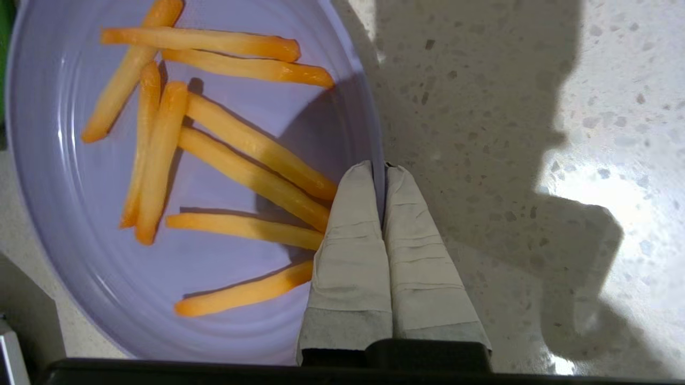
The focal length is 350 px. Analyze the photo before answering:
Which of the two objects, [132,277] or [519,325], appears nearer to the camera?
[519,325]

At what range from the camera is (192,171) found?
0.560 ft

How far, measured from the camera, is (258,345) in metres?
0.166

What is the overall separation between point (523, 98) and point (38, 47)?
228 millimetres

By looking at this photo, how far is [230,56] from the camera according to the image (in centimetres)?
15.0

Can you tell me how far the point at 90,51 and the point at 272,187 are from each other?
127mm

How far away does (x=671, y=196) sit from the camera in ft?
0.341

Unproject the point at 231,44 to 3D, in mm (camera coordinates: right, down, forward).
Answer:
(-48, -64, 147)

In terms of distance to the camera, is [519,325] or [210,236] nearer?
[519,325]

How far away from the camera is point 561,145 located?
114 mm

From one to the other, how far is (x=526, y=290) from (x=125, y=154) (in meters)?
0.204

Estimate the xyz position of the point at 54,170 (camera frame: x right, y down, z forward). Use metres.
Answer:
(-0.159, -0.012, 0.187)

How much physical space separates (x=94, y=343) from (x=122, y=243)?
0.119m

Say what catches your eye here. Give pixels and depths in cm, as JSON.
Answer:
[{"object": "countertop", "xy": [481, 133], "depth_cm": 12.4}]

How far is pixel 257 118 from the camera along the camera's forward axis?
153mm

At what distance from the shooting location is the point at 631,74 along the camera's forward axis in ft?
0.340

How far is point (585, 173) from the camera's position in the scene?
0.112 m
